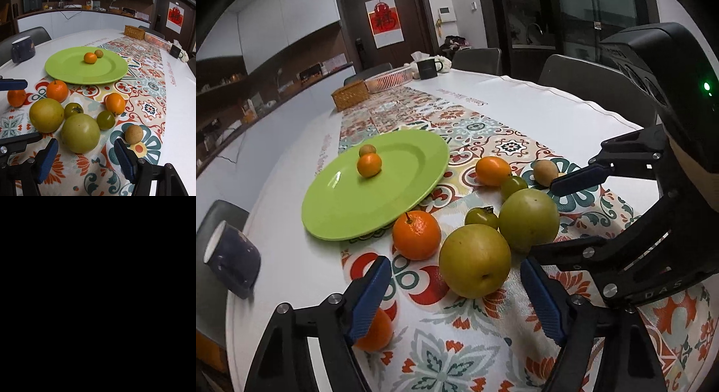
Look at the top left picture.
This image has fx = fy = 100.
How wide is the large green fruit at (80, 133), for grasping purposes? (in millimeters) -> 46
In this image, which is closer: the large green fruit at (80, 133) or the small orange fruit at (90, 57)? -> large green fruit
